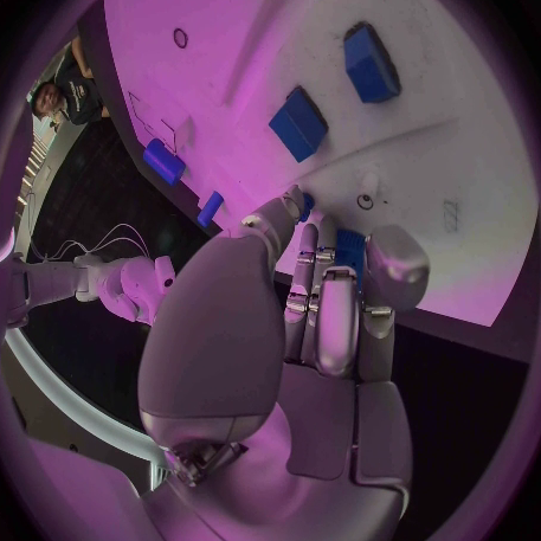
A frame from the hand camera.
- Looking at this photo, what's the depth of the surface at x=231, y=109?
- roughly 92 mm
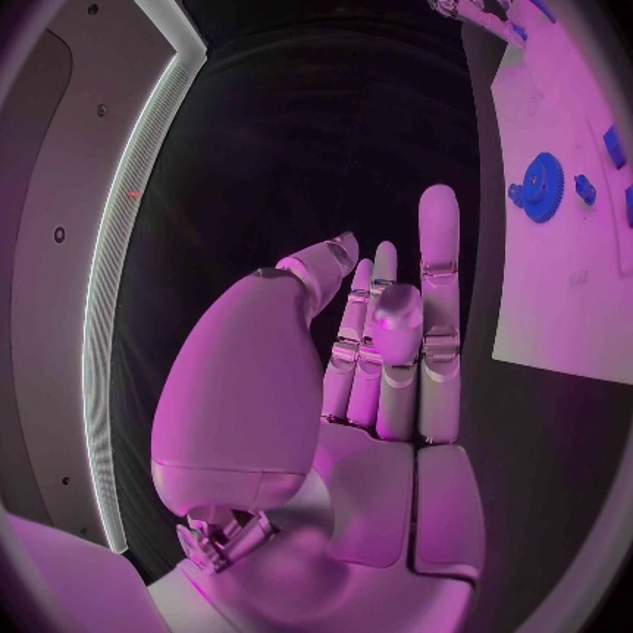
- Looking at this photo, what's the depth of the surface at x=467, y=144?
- roughly 437 mm
